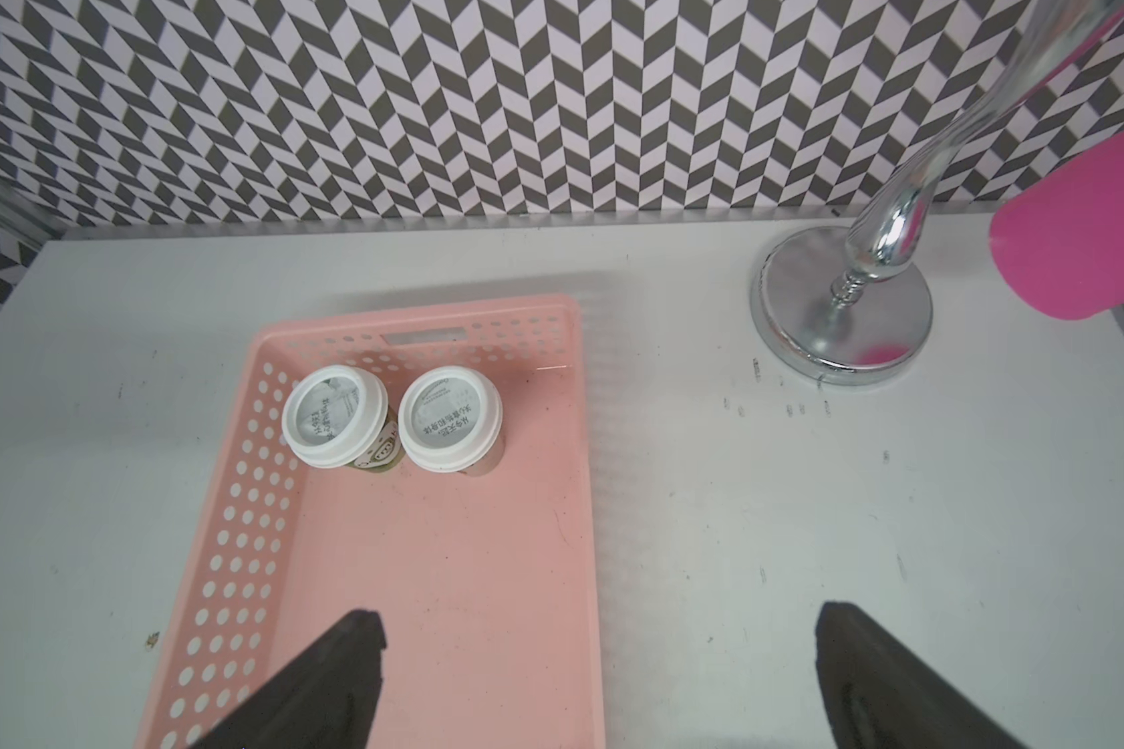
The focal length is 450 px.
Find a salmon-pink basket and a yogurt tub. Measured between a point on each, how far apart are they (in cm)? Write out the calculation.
Salmon-pink basket: pixel (468, 555), depth ≈ 34.1 cm
Yogurt tub: pixel (450, 407), depth ≈ 31.4 cm
Offset in the image plane ≈ 10.7 cm
Depth offset = 34.1 − 31.4 = 2.7 cm
Total distance = √(offset in the image plane² + depth offset²) = √(10.7² + 2.7²) = 11.0 cm
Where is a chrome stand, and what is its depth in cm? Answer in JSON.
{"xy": [842, 310], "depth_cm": 39.0}
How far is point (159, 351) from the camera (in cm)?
44.6
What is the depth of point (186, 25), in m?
0.351
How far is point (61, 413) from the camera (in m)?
0.422
